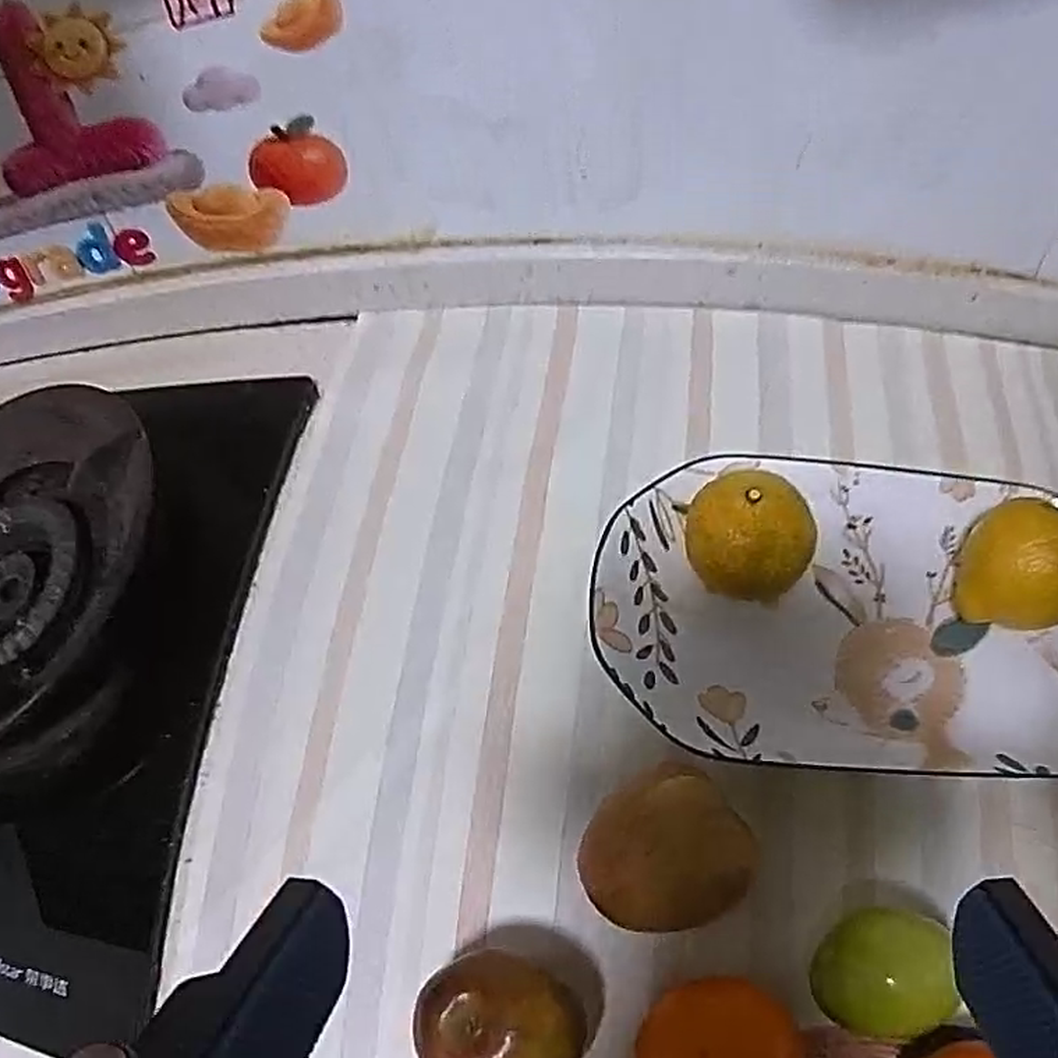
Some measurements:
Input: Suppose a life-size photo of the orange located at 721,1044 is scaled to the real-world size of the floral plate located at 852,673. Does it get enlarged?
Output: yes
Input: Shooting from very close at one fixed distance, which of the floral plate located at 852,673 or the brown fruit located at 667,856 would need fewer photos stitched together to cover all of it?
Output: the brown fruit
